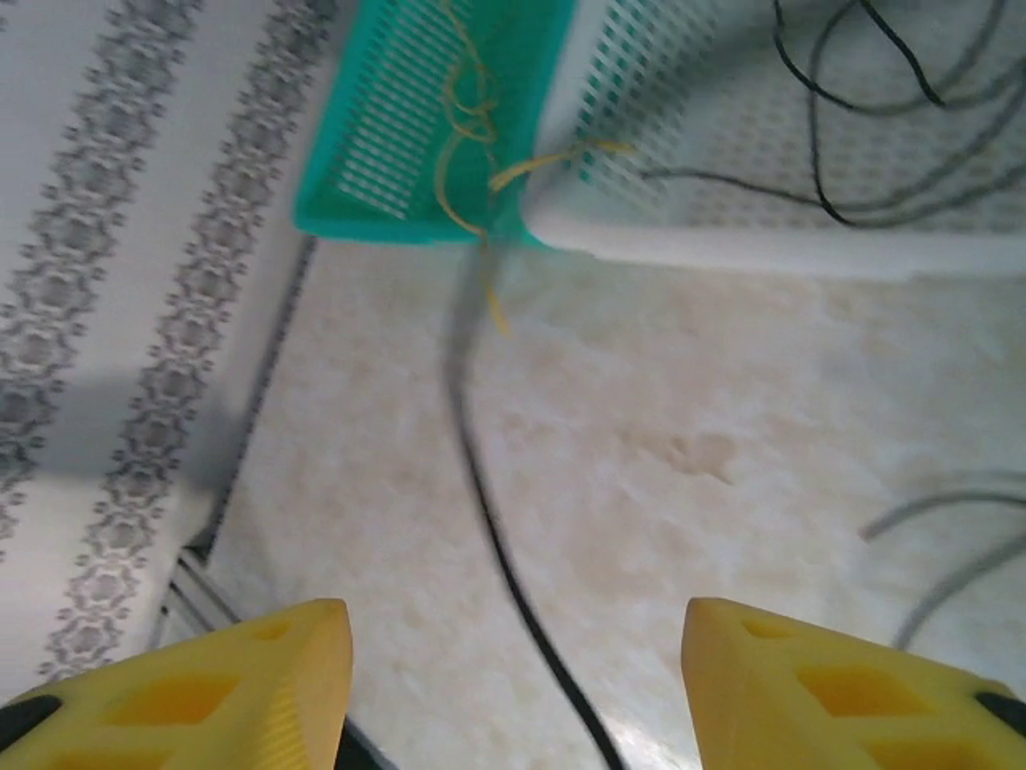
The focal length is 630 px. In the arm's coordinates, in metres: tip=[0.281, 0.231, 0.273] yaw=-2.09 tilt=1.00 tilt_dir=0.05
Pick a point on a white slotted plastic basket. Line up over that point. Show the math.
White slotted plastic basket: at (682, 79)
Spot straight below the gripper: (887, 618)
Error right in the picture ≈ -0.051 m
Error up in the picture ≈ 0.322 m
Picture right, in the arm's axes = (cos(yaw), sin(yaw)) = (cos(-2.09), sin(-2.09)) = (-0.496, -0.868)
Picture up, in the arm's axes = (-sin(yaw), cos(yaw)) = (0.868, -0.496)
Move = error right × picture right + error up × picture up = -0.051 × (-0.496, -0.868) + 0.322 × (0.868, -0.496) = (0.305, -0.115) m
Target = tip + move = (0.281, 0.231) + (0.305, -0.115) = (0.586, 0.116) m
Distance to move = √(0.305² + (-0.115)²) = 0.326 m
Lined up to begin with (within 0.02 m)? 0.326 ≥ 0.02, so no
